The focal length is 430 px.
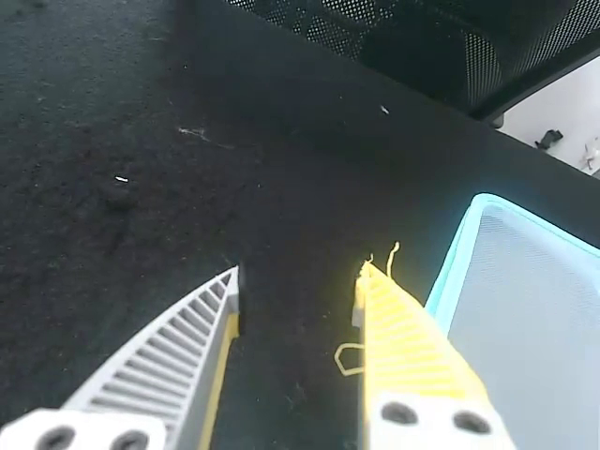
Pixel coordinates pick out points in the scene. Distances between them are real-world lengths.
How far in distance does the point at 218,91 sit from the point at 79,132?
0.116 metres

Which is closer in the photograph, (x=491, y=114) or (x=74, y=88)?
(x=74, y=88)

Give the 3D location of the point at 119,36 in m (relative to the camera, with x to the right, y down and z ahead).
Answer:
(-0.144, -0.156, 0.365)

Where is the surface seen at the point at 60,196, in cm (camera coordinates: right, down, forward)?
(-13.5, -1.3, 25.3)

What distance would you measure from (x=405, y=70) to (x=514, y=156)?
8.50 inches

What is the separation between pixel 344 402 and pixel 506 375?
9.4 cm

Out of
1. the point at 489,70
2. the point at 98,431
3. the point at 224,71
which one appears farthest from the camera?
the point at 489,70

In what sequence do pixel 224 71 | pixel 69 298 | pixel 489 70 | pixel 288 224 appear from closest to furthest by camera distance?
pixel 69 298
pixel 288 224
pixel 224 71
pixel 489 70

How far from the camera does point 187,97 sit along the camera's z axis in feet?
1.108

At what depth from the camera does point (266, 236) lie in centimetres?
27.3

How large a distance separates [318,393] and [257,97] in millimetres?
243

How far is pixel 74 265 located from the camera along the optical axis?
22.8 cm

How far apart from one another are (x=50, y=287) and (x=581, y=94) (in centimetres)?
177.0

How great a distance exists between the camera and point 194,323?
10.1cm

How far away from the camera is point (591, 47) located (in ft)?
1.378

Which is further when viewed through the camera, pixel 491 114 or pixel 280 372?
pixel 491 114

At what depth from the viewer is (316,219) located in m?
0.293

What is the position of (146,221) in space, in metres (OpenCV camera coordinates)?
(-0.086, 0.002, 0.257)

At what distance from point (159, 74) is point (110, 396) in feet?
1.039

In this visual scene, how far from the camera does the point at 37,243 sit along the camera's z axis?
0.756 feet

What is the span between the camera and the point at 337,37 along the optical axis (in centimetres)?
57.4

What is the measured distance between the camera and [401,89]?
42.9 cm
